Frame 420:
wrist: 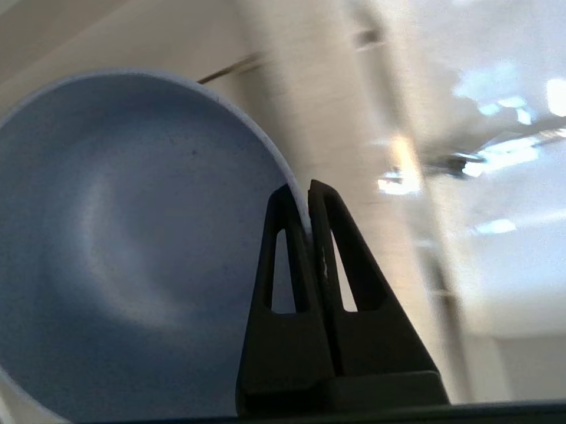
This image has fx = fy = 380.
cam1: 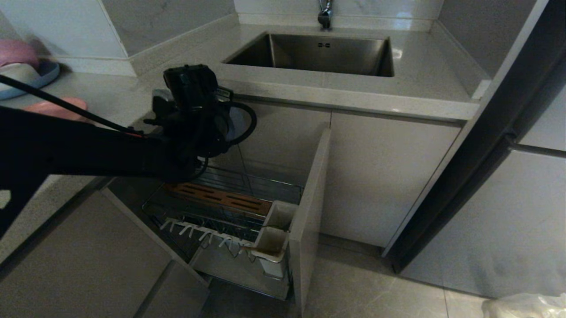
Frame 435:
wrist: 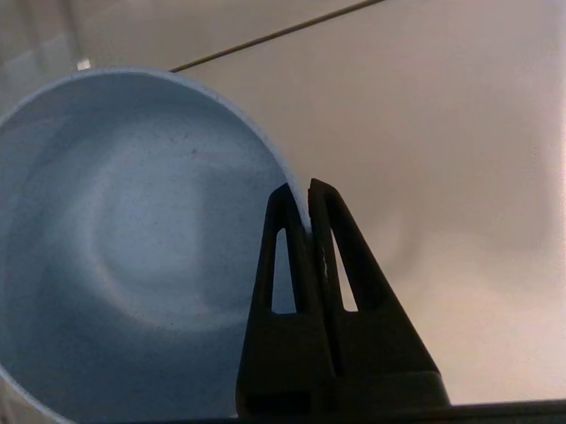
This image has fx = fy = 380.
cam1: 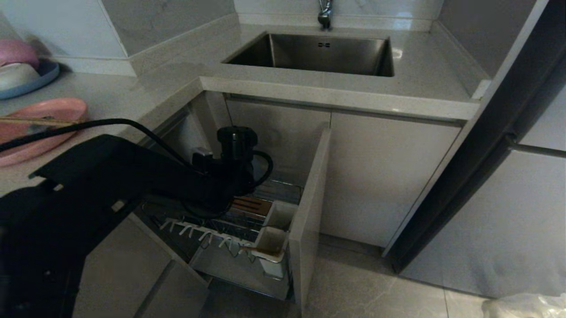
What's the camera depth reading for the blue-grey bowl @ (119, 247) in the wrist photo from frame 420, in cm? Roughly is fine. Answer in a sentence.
The camera is separated from the blue-grey bowl @ (119, 247) in the wrist photo from frame 420 by 19cm.
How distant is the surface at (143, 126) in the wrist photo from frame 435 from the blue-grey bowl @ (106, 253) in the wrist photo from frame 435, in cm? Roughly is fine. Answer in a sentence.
The Euclidean distance from the blue-grey bowl @ (106, 253) in the wrist photo from frame 435 to the surface at (143, 126) in the wrist photo from frame 435 measures 7cm.
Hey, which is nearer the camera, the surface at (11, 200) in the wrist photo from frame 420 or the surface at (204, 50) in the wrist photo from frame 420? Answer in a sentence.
When the surface at (11, 200) in the wrist photo from frame 420 and the surface at (204, 50) in the wrist photo from frame 420 are compared by distance to the camera, the closer is the surface at (11, 200) in the wrist photo from frame 420.
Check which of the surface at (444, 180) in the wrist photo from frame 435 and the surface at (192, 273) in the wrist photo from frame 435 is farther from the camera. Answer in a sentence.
Out of the surface at (444, 180) in the wrist photo from frame 435 and the surface at (192, 273) in the wrist photo from frame 435, the one further from the camera is the surface at (444, 180) in the wrist photo from frame 435.
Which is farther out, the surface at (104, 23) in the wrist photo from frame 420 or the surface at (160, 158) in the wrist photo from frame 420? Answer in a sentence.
Of the surface at (104, 23) in the wrist photo from frame 420 and the surface at (160, 158) in the wrist photo from frame 420, the camera is farther from the surface at (104, 23) in the wrist photo from frame 420.
